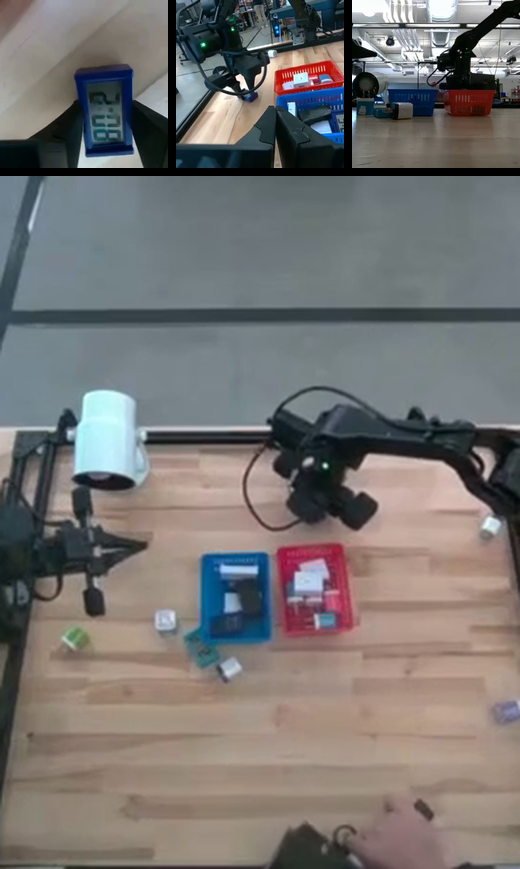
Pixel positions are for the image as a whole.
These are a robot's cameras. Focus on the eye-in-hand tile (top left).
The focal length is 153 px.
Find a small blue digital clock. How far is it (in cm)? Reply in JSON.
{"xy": [105, 109], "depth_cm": 10.1}
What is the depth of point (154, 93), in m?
0.116
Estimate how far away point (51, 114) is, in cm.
11.7
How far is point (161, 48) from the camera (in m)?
0.105
